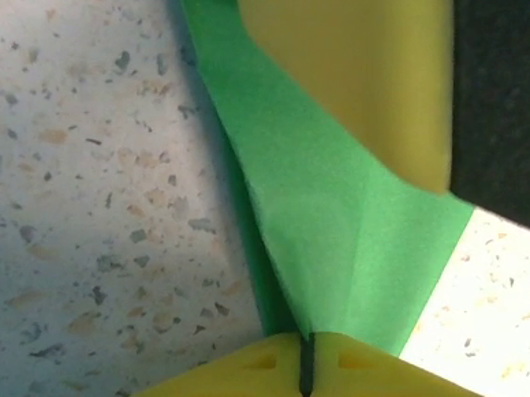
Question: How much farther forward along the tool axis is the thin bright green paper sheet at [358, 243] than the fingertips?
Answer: 11 millimetres

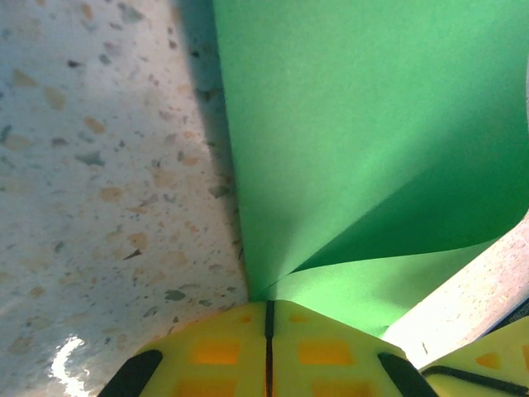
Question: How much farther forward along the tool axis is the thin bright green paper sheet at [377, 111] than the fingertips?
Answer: 10 millimetres

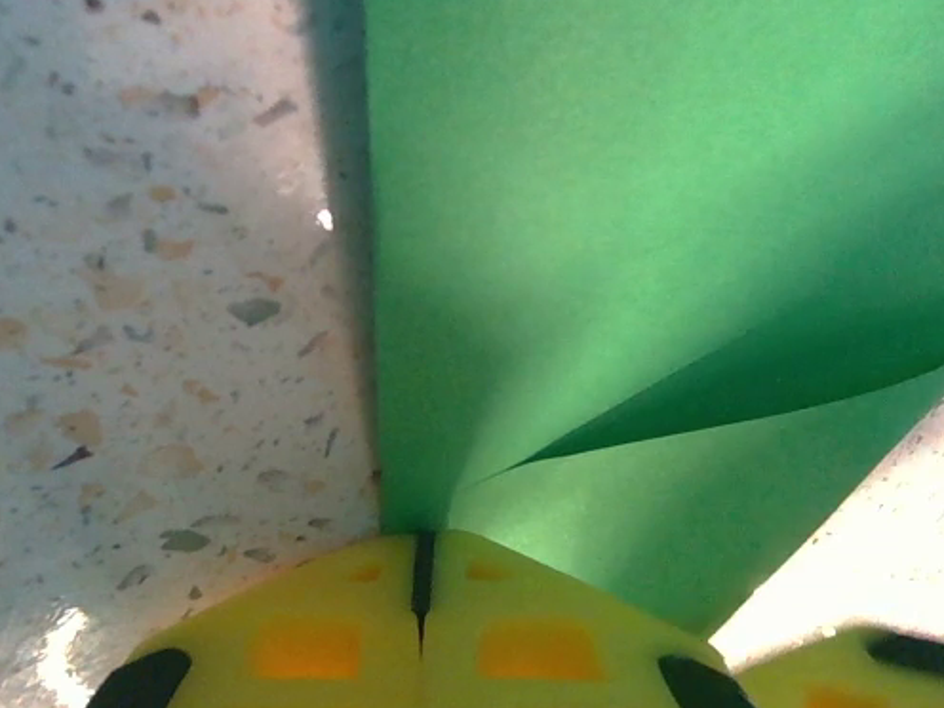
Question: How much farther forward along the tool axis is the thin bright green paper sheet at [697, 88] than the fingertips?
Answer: 6 millimetres

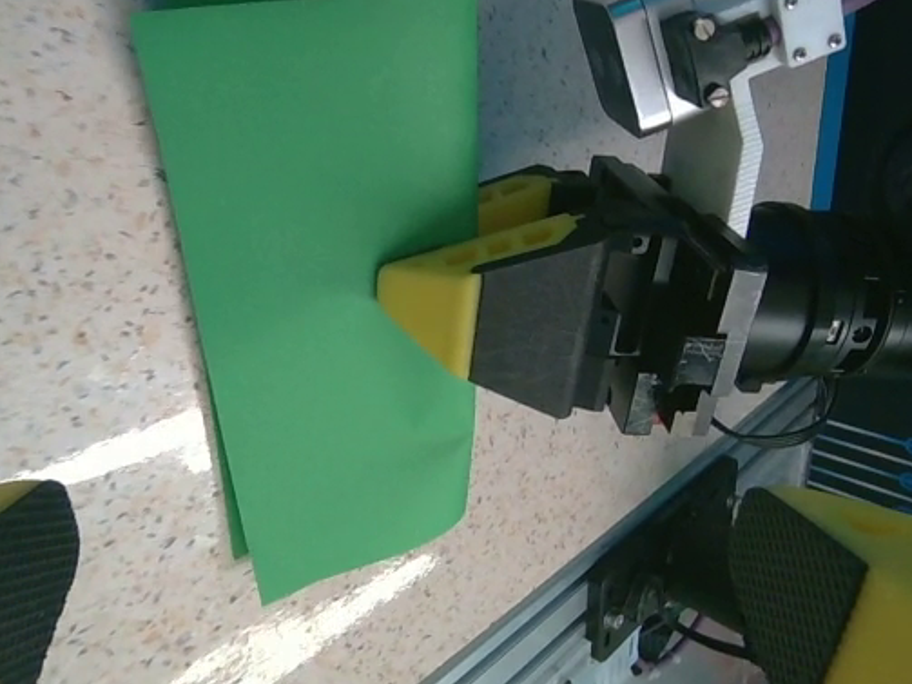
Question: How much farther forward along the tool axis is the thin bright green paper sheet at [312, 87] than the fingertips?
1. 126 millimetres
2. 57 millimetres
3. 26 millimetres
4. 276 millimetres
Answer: 1. 126 millimetres

